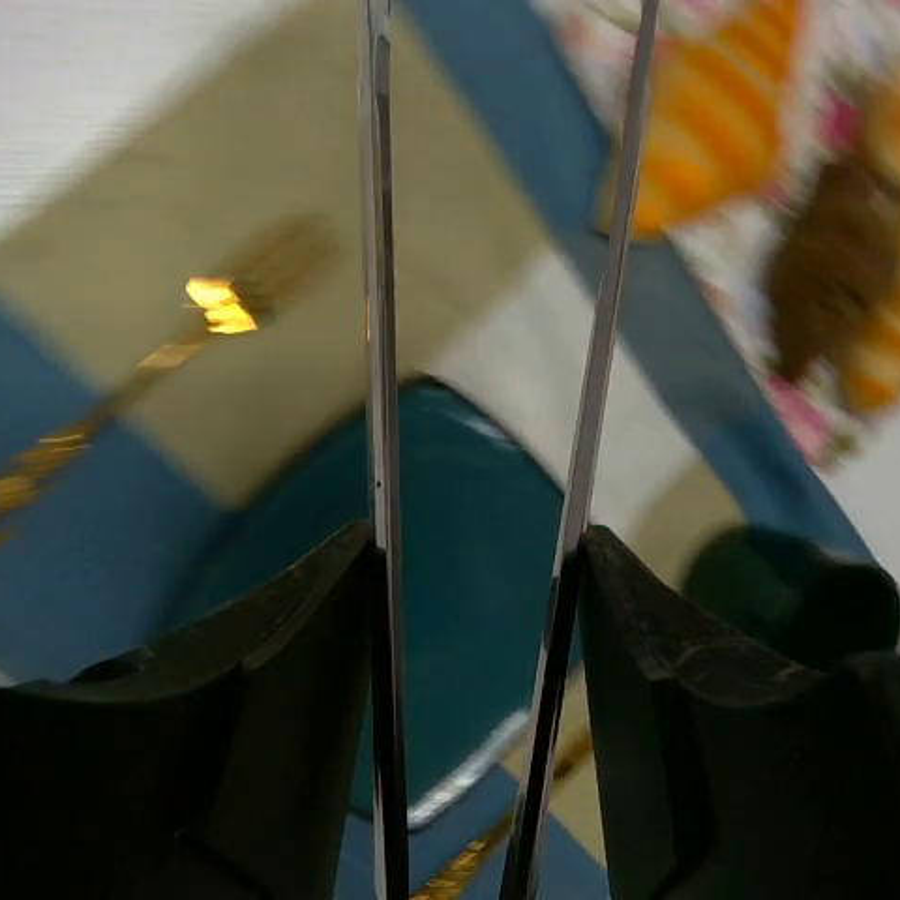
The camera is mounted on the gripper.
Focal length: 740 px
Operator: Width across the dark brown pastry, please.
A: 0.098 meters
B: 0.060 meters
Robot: B: 0.060 meters
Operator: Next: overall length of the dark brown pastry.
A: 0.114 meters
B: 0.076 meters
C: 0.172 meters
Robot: A: 0.114 meters
